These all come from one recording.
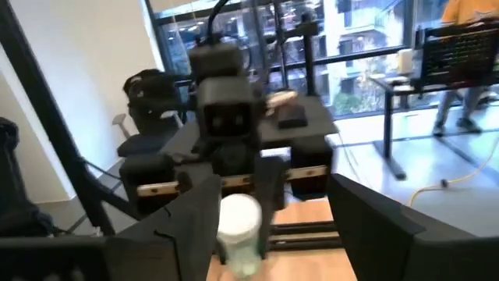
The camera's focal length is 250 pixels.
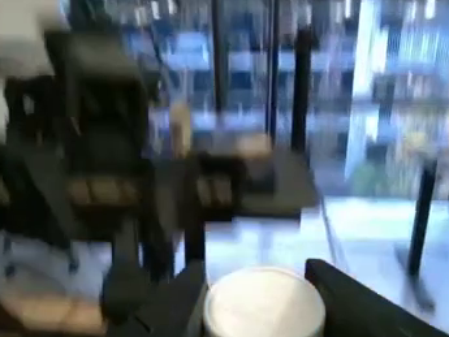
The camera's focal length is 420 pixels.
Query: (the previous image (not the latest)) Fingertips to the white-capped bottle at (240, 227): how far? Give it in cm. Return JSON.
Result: {"value_cm": 4}
